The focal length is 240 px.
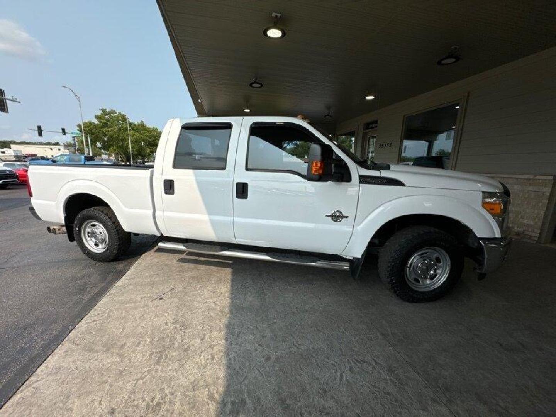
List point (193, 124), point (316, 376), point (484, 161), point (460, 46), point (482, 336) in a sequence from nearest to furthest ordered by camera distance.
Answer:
1. point (316, 376)
2. point (482, 336)
3. point (193, 124)
4. point (460, 46)
5. point (484, 161)

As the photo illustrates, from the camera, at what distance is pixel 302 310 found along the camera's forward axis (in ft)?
8.48

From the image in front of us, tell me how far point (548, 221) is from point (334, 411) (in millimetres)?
6086

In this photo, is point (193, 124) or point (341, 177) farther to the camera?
point (193, 124)

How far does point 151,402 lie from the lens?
1.58 metres

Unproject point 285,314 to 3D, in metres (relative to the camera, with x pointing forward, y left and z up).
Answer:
(2.50, -0.08, -1.12)

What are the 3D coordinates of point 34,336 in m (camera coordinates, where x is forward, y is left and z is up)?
(2.13, 2.18, -1.14)

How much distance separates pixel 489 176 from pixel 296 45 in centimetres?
547

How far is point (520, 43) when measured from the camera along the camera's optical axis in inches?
176

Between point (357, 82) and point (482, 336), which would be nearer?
point (482, 336)

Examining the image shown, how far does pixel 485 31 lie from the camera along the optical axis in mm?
4152

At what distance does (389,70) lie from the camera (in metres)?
5.93

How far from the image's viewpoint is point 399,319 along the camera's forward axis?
247 centimetres

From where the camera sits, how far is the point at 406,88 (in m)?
7.11

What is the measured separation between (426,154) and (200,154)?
24.9ft

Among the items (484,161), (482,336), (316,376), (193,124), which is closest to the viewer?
(316,376)

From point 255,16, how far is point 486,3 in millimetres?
3507

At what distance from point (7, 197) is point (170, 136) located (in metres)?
11.4

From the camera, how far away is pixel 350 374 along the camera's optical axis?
1.82 meters

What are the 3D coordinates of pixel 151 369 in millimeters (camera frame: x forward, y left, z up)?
(1821, 968, -1232)

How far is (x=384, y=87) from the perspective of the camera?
7.10m

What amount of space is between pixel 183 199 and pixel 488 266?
3514 mm
